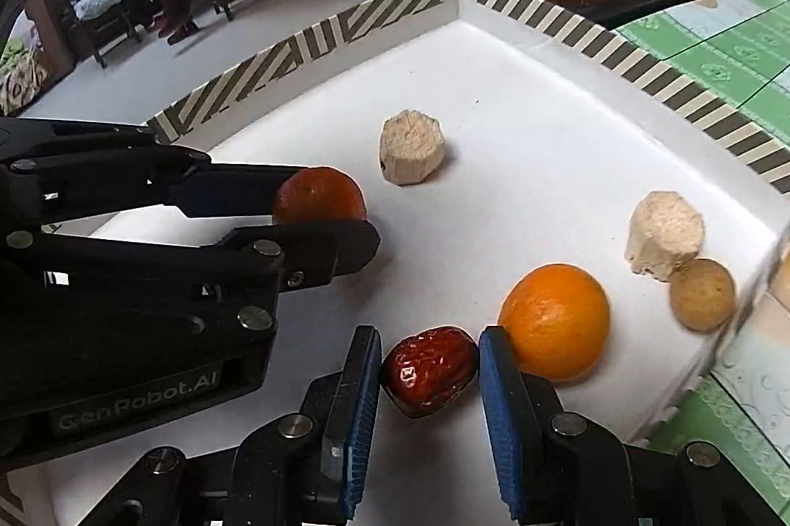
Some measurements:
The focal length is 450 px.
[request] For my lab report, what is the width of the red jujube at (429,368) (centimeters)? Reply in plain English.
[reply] From the image, the width of the red jujube at (429,368) is estimated at 2.8 centimeters.
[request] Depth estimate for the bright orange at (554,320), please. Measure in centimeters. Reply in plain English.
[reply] Along the camera's viewing axis, the bright orange at (554,320) is 11.3 centimeters out.
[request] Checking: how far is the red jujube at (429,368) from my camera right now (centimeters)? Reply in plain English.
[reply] The camera depth at the red jujube at (429,368) is 11.5 centimeters.
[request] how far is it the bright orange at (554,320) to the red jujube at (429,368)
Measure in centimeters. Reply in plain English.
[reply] The real-world distance between the bright orange at (554,320) and the red jujube at (429,368) is approximately 3.6 centimeters.
